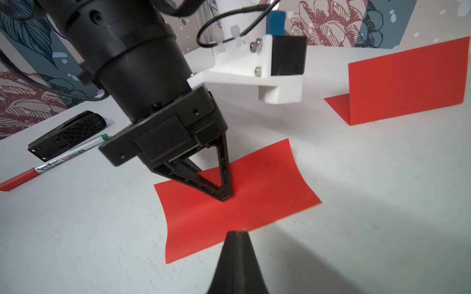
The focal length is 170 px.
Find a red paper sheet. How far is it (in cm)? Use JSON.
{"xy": [412, 81], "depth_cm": 20.4}
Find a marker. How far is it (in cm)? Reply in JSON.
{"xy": [85, 146], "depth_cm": 27.4}
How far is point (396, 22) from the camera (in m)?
0.38
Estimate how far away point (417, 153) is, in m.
0.18
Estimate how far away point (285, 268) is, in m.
0.13
